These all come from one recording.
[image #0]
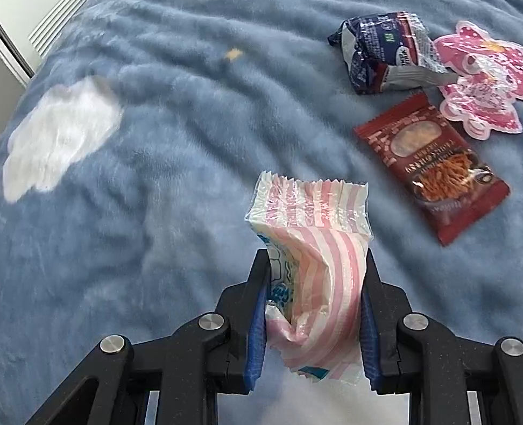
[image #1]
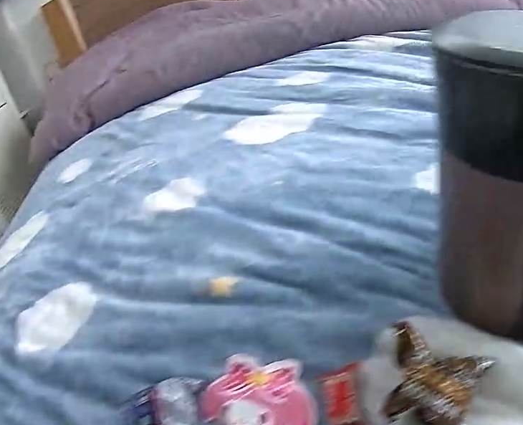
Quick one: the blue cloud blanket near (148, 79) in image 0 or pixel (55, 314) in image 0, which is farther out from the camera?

The blue cloud blanket near (148, 79) in image 0 is the farther one.

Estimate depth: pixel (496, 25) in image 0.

That's 195 mm.

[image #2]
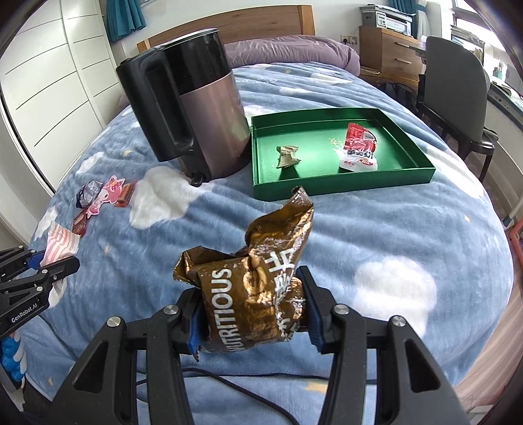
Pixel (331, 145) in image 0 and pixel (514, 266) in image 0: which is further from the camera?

Looks like pixel (331, 145) in image 0.

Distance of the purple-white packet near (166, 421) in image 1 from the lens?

Around 312 mm.

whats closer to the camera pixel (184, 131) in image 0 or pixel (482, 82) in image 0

Pixel (482, 82) in image 0 is closest.

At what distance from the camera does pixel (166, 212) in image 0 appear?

202 mm or so.

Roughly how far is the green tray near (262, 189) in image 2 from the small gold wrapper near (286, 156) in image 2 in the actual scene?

Roughly 78 mm in a straight line.

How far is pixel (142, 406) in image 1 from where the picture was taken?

I'd say 323 mm.

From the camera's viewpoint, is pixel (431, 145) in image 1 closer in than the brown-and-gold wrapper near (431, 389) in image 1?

no

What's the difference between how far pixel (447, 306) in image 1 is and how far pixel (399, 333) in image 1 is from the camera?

About 59 mm further away.

